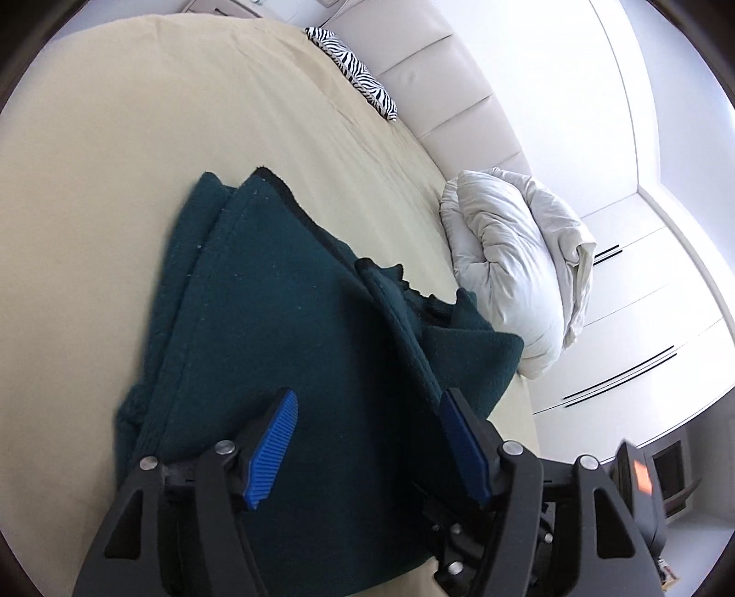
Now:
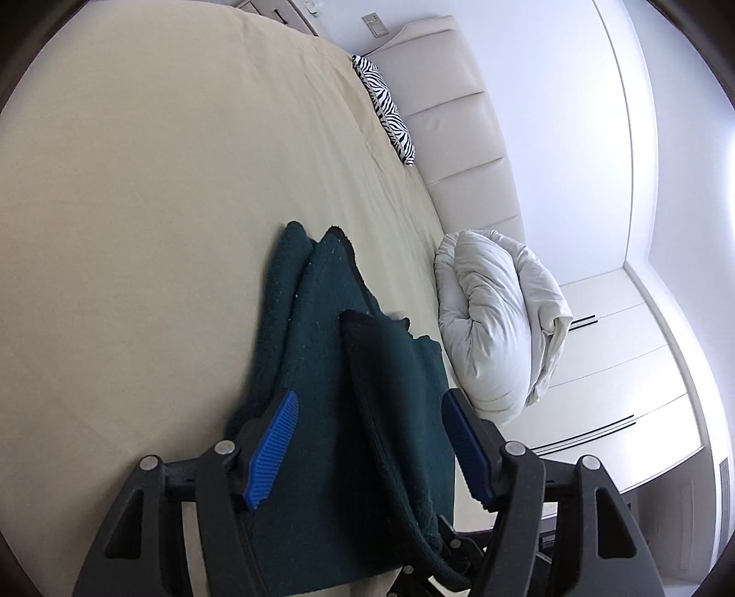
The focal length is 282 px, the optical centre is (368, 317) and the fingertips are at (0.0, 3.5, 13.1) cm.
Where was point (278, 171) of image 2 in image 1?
[195, 136]
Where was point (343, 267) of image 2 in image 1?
[276, 208]
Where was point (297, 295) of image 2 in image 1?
[201, 246]
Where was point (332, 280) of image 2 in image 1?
[259, 225]
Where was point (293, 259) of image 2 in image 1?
[199, 210]
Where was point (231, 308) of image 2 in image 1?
[120, 276]
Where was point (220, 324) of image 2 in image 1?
[107, 296]
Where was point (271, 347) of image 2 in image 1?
[160, 310]
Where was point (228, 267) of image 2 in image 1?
[120, 235]
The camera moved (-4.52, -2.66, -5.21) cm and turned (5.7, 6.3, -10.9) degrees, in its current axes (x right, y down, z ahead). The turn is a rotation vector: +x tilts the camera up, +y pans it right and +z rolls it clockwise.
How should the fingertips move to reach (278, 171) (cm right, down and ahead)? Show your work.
Match in image 1: (195, 136)
Lens distortion: too large to triangulate
Estimated depth ≈ 20.0 cm
Right of the camera ≈ -7.4 cm
Down from the camera ≈ -11.9 cm
From the fingertips = (right, down, depth) − fingertips = (-7.4, -11.9, 20.0) − (0.0, 3.5, 13.1) = (-7.4, -15.4, 6.9) cm
Between the fingers? no
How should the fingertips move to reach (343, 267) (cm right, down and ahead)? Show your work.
Match in image 1: (276, 208)
Lens distortion: small
With the camera's turn undone = (276, 208) rotated by (-5.7, -6.3, 10.9) degrees = (265, 217)
Parallax in x = 265 − 343 = -78 px
Pixels from centre = 265 − 368 = -103 px
Depth = (focal length × move right − pixels from centre × move ahead) / parallax = (282 × (-4.52) − (-103) × (-5.21)) / (-78) = (-1274.64 − 536.63) / (-78) = -1811.27 / (-78) = 23.2 cm
Right of the camera = (x − centre x) × depth / focal length = (343 − 368) × 23.2 / 282 = -2.1 cm
Down from the camera = (y − centre y) × depth / focal length = (267 − 317) × 23.2 / 282 = -4.1 cm
From the fingertips = (right, down, depth) − fingertips = (-2.1, -4.1, 23.2) − (0.0, 3.5, 13.1) = (-2.1, -7.6, 10.1) cm
Between the fingers? no
